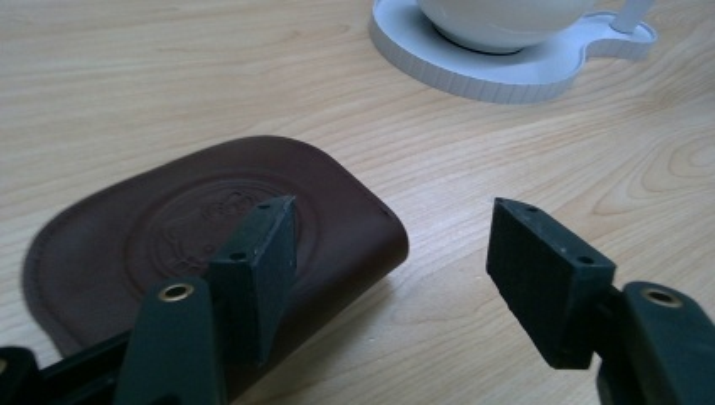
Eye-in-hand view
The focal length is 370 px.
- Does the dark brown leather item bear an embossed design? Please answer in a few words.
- Yes, it does.
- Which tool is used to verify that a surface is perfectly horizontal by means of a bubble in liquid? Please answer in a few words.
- A spirit level
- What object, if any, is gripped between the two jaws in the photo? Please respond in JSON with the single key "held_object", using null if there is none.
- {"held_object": null}
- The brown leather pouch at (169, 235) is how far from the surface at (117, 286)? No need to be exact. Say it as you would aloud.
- Twenty millimetres.
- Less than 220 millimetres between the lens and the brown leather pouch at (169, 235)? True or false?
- True.
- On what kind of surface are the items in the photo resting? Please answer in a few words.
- A light wood-grain tabletop
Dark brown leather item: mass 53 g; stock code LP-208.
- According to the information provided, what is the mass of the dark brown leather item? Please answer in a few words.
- 53 g
